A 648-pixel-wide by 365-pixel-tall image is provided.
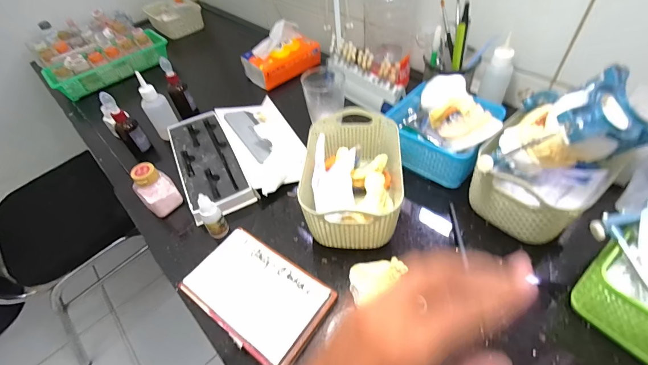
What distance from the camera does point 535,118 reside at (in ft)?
1.135

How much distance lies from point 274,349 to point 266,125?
11.92 inches

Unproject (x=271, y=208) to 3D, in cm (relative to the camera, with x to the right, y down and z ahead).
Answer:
(-7.6, 3.8, 46.8)

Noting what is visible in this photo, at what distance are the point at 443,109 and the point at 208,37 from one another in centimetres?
94.5

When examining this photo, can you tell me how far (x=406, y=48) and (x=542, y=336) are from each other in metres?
0.502

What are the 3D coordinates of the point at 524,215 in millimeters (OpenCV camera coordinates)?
(217, 36, 346)

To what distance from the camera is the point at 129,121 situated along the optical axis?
61.5cm

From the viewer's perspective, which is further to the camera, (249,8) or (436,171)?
(249,8)

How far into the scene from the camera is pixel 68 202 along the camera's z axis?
1.034 meters

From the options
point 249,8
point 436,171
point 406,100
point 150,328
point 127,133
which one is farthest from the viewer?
point 150,328

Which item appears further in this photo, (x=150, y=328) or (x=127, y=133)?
(x=150, y=328)

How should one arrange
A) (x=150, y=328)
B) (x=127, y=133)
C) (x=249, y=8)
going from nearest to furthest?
(x=127, y=133) → (x=249, y=8) → (x=150, y=328)

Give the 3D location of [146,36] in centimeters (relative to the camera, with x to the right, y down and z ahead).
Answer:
(-49.9, -41.1, 89.7)

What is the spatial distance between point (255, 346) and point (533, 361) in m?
0.266

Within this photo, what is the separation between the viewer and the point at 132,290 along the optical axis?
3.888 feet

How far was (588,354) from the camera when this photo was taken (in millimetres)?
299

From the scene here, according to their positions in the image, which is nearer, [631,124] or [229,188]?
[631,124]

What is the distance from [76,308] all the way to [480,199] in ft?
4.318

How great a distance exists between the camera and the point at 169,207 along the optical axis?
0.453 metres

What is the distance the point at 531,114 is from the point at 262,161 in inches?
13.69

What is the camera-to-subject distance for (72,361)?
109.7 centimetres

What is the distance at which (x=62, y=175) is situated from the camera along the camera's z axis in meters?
1.003

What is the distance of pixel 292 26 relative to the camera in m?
0.815
